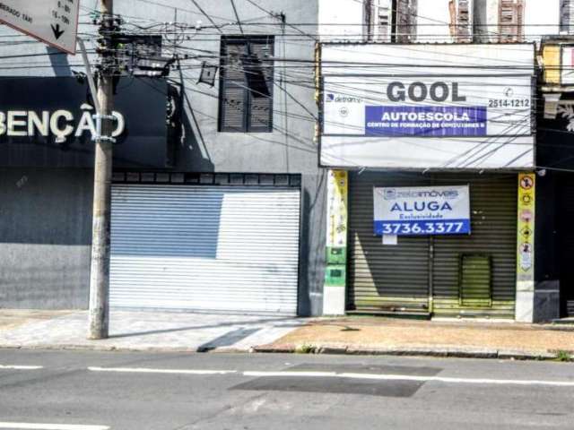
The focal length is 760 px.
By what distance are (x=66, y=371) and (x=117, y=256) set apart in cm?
755

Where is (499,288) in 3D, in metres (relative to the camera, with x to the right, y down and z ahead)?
(4.73, 1.65, 17.02)

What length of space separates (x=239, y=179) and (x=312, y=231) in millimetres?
2166

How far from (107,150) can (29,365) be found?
433 centimetres

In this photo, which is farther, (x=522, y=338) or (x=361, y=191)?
(x=361, y=191)

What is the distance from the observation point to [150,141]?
17.2 m

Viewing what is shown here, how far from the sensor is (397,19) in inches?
681

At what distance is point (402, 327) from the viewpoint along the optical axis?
50.4 feet

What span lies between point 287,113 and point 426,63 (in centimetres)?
346

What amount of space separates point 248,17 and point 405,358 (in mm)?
9470

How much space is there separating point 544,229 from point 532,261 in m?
0.74

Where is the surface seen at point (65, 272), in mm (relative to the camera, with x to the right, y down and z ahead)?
(-5353, 1401, 18469)

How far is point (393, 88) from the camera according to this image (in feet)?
53.5

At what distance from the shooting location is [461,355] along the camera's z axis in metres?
12.3

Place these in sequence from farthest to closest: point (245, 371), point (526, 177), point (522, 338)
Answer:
point (526, 177) > point (522, 338) > point (245, 371)

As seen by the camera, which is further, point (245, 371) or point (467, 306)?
point (467, 306)

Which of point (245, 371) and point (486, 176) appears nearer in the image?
point (245, 371)

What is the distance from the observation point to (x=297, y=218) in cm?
1775

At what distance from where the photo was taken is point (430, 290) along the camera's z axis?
17.2 metres

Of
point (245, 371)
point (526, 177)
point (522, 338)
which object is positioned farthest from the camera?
point (526, 177)

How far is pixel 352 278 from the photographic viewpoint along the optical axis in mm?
17406

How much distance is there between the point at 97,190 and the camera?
1405 cm

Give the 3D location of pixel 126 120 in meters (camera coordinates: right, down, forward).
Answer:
(-3.63, -2.15, 17.31)
